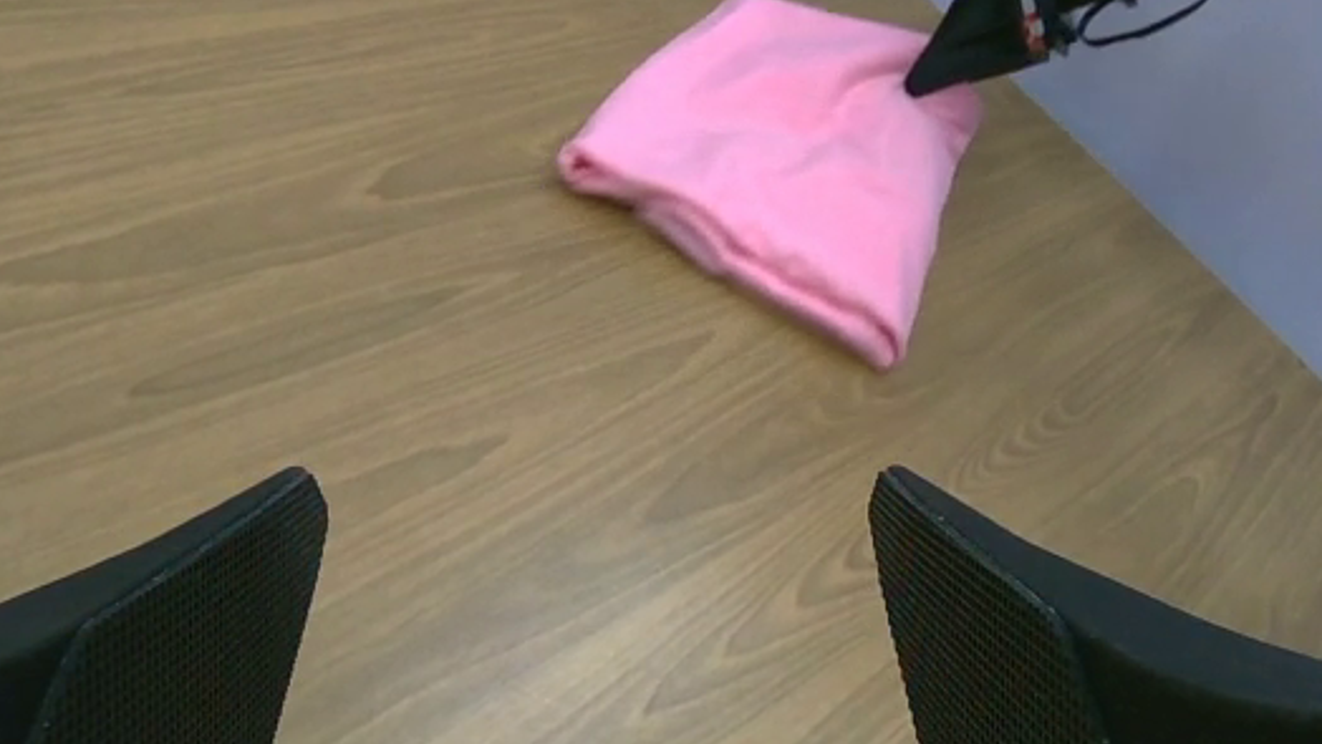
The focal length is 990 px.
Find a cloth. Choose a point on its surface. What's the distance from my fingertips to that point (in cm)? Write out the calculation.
Where the fingertips would meet: at (594, 477), depth ≈ 14.9 cm
Cloth: at (768, 142), depth ≈ 59.6 cm
Forward = object depth - fingertip depth = 59.6 - 14.9 = 44.7 cm
Right of the fingertips ≈ 8.7 cm
Down from the fingertips ≈ -15.3 cm
Total distance = √(forward² + right² + down²) = √(44.7² + 8.7² + (-15.3)²) = 48.0 cm
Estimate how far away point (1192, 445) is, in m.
0.60
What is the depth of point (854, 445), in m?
0.51
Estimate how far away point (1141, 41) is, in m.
0.75
